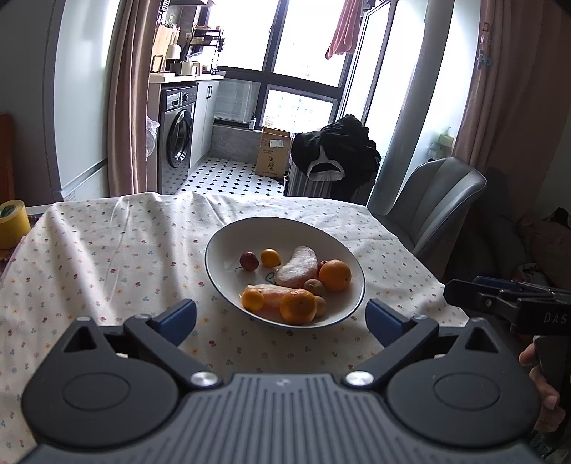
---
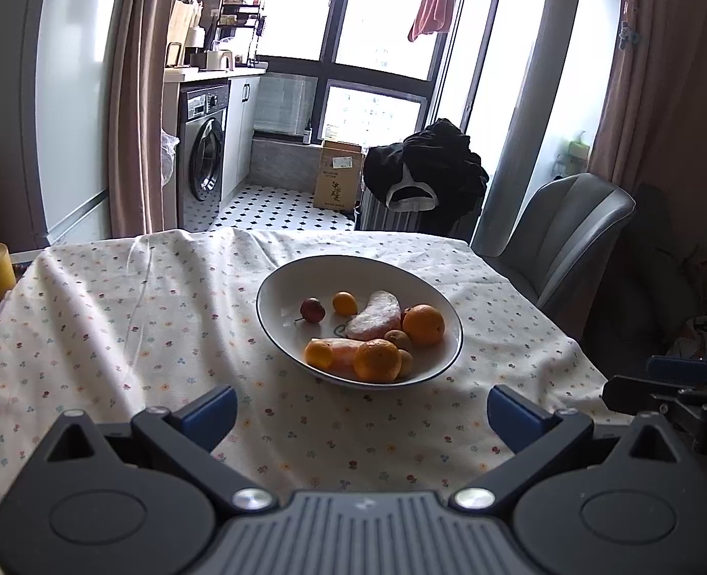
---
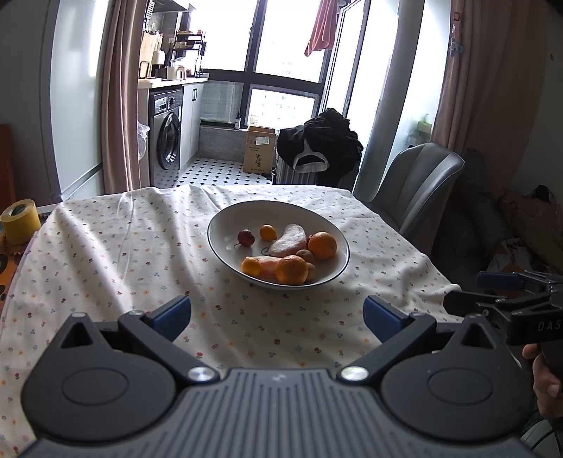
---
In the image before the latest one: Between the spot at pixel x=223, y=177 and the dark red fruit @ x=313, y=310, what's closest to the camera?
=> the dark red fruit @ x=313, y=310
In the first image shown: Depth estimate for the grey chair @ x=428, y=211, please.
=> 110cm
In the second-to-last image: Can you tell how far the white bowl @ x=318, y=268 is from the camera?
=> 44cm
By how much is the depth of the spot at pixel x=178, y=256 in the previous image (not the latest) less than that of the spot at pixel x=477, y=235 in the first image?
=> 70cm
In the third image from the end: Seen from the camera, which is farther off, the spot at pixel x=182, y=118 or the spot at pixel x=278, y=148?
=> the spot at pixel x=278, y=148
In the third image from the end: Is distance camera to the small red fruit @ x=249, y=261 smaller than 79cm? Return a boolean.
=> true
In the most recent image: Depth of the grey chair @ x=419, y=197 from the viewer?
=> 102cm
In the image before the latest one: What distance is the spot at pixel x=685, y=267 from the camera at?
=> 112cm
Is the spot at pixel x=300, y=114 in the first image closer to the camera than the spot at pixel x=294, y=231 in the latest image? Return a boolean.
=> false
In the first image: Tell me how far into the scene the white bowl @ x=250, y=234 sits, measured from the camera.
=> 39cm
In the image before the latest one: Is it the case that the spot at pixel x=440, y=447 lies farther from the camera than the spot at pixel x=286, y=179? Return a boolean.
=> false
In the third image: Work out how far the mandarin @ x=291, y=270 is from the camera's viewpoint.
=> 31cm
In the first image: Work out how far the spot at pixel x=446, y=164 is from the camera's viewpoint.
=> 106cm
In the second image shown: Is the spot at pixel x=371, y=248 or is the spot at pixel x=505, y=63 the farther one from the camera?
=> the spot at pixel x=505, y=63
